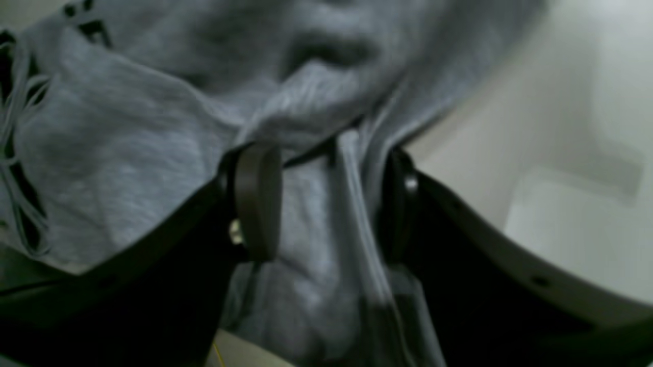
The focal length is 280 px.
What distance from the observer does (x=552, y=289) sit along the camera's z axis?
0.164ft

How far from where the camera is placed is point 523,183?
11.1cm

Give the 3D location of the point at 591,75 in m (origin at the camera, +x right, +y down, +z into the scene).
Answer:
(0.092, -0.038, 0.096)

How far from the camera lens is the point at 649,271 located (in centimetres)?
10.0

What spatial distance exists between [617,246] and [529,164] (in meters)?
0.043

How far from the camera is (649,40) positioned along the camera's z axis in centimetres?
8.7

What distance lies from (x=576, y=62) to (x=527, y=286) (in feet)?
0.303

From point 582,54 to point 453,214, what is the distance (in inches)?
3.17

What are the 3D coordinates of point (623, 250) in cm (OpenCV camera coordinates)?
(11.0, 2.5, 10.2)

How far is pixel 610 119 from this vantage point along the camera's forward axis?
96 mm

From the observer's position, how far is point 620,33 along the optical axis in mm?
90

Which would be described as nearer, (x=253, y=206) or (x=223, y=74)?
(x=253, y=206)

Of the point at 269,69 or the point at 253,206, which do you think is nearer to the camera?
the point at 253,206

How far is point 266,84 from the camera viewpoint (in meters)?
0.116

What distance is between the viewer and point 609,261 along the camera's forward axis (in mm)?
104

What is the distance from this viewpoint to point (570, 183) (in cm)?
10.5

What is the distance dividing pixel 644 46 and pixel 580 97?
21 millimetres

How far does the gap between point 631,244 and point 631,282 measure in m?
0.015

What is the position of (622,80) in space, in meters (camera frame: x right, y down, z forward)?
(0.099, -0.035, 0.092)
